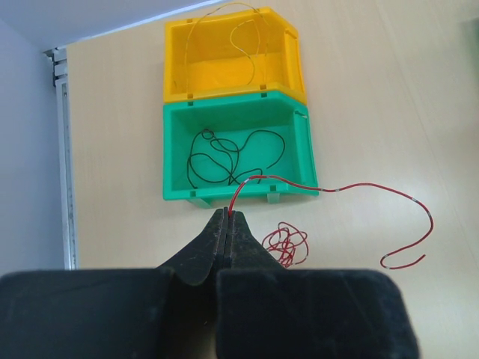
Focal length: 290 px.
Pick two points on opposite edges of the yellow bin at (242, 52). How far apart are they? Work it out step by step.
Physical size ≈ 17.9 cm
Opposite edges: (166, 54), (299, 56)
Size in pixels = sqrt((299 - 166)^2 + (56 - 54)^2) = 133 px
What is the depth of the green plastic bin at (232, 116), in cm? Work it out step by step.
Physical size ≈ 18.1 cm
Opposite edges: (164, 158), (310, 141)
Size in pixels = sqrt((310 - 164)^2 + (158 - 141)^2) = 147 px
Distance from the camera = focal length * physical size / size in pixels = 290 * 18.1 / 147 = 35.7 cm
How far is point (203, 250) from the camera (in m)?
0.091
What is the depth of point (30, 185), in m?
0.417
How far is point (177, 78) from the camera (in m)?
0.382
